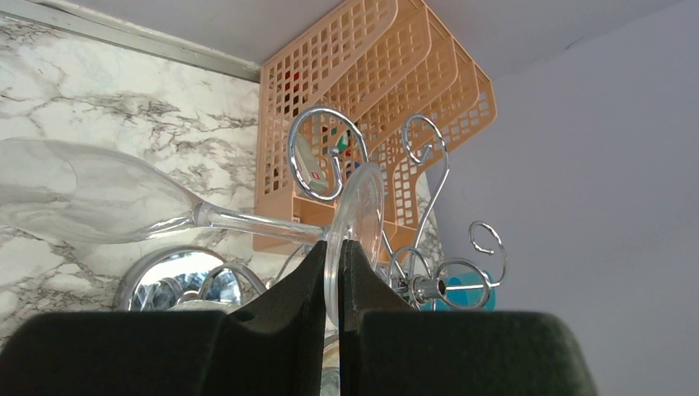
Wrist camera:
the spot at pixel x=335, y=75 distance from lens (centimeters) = 47.6
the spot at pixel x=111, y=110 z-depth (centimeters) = 41.3
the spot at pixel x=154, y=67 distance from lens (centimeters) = 46.4
